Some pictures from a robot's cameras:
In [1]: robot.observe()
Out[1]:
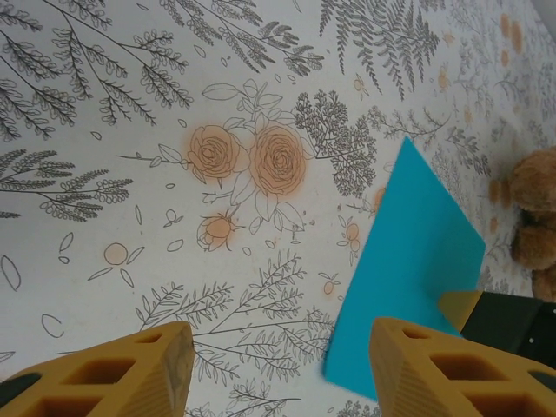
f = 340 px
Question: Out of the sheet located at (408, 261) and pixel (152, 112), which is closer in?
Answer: pixel (152, 112)

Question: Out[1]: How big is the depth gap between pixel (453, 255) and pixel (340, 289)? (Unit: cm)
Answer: 10.0

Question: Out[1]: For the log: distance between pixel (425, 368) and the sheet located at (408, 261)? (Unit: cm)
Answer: 23.3

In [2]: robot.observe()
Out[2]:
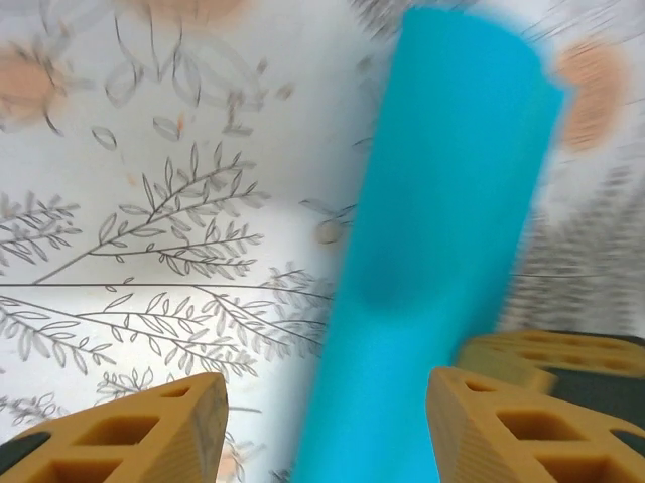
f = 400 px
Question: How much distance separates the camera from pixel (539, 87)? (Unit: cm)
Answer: 13.6

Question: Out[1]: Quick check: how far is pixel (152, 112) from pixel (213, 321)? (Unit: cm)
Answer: 10.3

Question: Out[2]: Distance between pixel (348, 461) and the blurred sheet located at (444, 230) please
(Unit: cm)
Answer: 9.6

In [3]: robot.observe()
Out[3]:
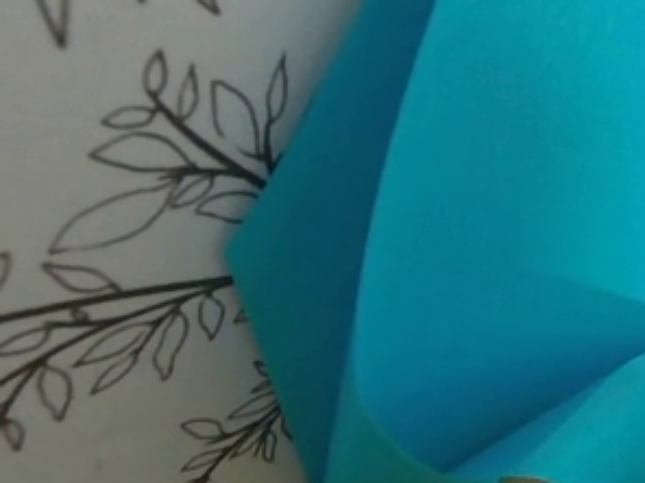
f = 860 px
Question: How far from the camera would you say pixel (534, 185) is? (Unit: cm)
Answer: 7.1

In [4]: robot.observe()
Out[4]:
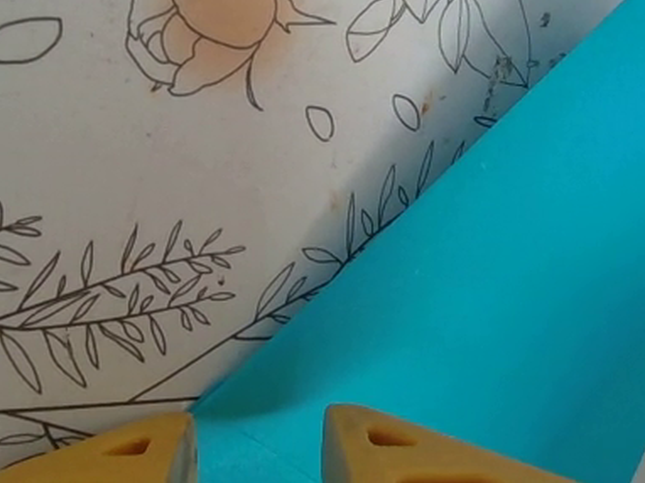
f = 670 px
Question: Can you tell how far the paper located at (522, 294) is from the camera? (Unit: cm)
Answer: 12.6

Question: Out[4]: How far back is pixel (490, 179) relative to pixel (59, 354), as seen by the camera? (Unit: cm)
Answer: 3.1

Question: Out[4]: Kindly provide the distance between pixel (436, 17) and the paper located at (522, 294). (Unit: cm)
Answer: 5.5

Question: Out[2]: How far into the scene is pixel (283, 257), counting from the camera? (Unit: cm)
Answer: 12.8

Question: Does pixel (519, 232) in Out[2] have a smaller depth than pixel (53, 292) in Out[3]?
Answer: no

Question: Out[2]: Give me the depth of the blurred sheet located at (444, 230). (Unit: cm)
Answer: 13.6

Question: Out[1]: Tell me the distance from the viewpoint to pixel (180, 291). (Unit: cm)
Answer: 16.0

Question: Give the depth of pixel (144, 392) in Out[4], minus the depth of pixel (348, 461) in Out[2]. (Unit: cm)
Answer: -6.5

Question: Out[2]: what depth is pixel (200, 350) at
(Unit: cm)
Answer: 12.8

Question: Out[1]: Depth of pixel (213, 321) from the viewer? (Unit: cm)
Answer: 17.1

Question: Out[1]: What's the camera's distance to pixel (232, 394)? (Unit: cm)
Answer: 17.8

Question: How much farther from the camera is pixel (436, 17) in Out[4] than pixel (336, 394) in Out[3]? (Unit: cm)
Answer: 2.4

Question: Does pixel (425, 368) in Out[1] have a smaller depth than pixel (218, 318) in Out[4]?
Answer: yes

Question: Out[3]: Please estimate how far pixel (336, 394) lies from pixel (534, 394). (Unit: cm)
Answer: 2.8

